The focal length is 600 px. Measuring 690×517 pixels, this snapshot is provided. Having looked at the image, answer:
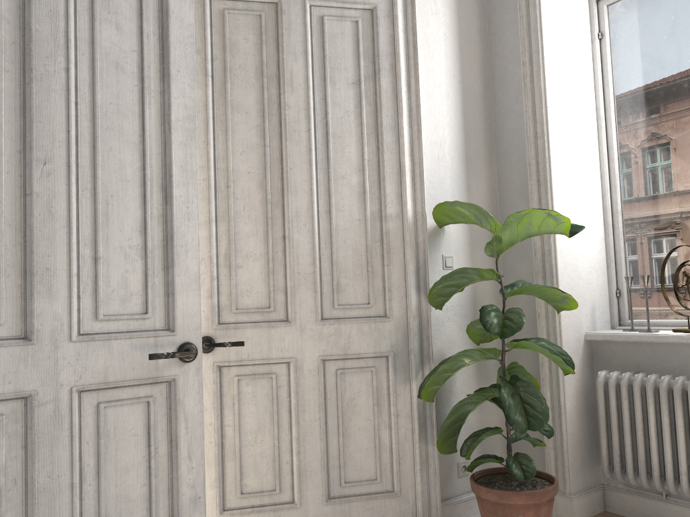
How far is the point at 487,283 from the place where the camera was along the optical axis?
333 cm

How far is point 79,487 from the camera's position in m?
2.08

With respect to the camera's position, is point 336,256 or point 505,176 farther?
point 505,176

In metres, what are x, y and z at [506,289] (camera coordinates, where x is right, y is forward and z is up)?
(0.77, 2.85, -0.13)

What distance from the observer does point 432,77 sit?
3204 millimetres

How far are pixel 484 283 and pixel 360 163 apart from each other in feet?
3.20

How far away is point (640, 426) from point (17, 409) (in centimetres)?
266

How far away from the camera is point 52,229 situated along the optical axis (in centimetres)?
208

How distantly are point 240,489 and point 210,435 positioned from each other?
11.3 inches

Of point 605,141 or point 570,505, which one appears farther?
point 605,141

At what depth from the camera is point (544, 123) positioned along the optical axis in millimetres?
3169

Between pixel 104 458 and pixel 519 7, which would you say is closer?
pixel 104 458

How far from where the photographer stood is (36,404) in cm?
200

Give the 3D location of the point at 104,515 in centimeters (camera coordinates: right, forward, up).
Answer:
(-85, 212, -89)

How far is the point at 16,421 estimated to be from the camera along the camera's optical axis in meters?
1.99

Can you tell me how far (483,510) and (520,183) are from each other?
5.61ft

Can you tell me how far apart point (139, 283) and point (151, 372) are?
1.11 ft

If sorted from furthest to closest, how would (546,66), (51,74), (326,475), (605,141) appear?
(605,141) → (546,66) → (326,475) → (51,74)

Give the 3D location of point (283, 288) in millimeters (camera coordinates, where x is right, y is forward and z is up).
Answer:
(-297, 2880, -120)

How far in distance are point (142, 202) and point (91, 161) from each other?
0.23 m

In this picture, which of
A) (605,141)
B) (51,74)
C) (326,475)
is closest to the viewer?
(51,74)

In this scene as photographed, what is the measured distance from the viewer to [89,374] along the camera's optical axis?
83.2 inches

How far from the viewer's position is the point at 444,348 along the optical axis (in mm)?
3101
